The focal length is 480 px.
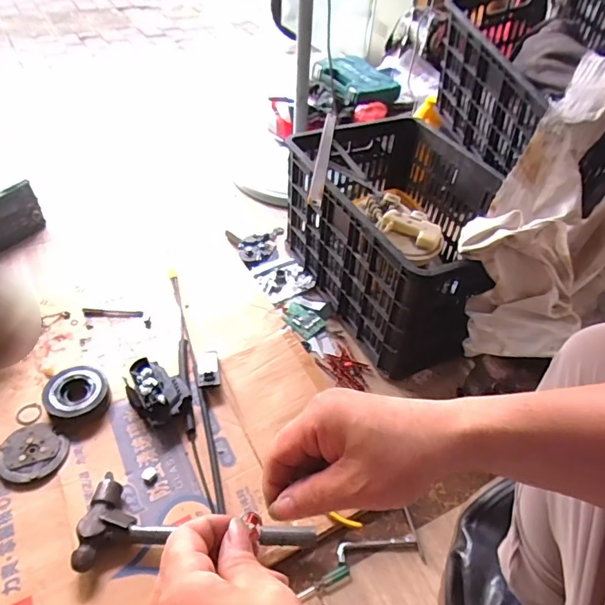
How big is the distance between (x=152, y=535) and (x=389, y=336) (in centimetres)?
49.6

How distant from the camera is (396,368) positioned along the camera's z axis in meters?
0.90

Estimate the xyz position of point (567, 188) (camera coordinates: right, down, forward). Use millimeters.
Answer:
(481, -206, 865)

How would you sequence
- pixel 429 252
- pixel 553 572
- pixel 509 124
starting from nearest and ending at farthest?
pixel 553 572 < pixel 429 252 < pixel 509 124

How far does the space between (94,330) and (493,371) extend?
2.516ft

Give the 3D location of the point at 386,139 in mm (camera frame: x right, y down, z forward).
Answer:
(203, -394, 1154)

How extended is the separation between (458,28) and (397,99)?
0.50 meters

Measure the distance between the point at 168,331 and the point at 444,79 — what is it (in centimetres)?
93.2

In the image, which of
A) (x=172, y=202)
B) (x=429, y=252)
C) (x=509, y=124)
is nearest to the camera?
(x=429, y=252)

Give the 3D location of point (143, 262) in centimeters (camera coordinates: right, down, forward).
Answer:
(-37.6, -9.5, 112.4)

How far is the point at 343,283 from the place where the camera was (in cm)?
97.8

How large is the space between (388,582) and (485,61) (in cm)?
100.6

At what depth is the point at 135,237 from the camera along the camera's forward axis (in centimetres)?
119.6

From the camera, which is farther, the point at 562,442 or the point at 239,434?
the point at 239,434

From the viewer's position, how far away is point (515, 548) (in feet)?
1.64

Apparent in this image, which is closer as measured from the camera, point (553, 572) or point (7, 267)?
point (553, 572)

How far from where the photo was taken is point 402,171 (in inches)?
47.41

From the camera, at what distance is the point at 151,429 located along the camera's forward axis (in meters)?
0.82

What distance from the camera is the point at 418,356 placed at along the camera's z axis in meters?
0.90

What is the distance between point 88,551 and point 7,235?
824 millimetres

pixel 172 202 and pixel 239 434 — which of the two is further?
pixel 172 202

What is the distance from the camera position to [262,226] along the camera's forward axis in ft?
4.12

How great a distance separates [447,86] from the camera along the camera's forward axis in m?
1.22
